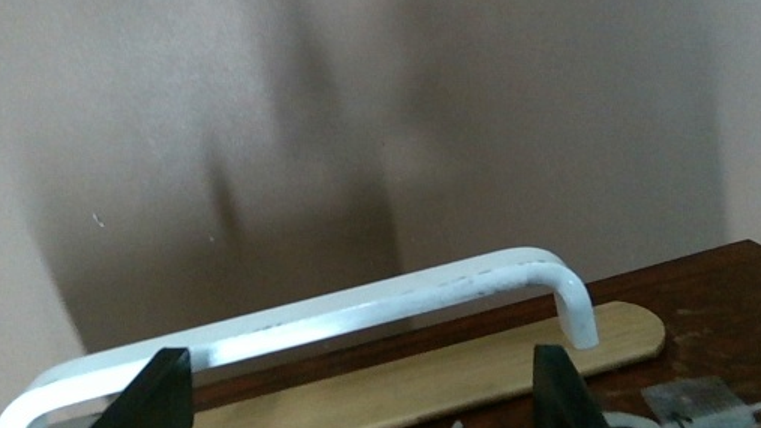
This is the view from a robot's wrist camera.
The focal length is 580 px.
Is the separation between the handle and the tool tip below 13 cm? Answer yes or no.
yes
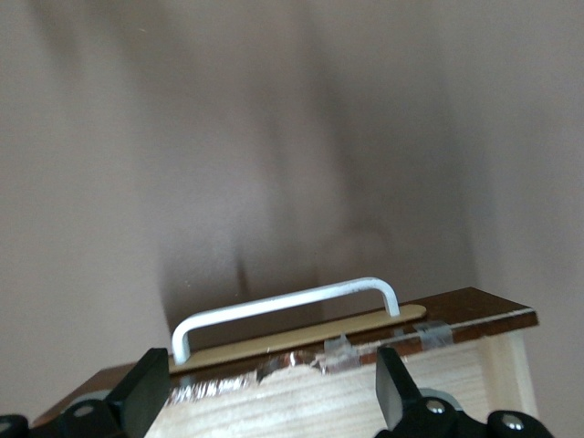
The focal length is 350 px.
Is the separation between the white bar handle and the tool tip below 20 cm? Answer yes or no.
yes
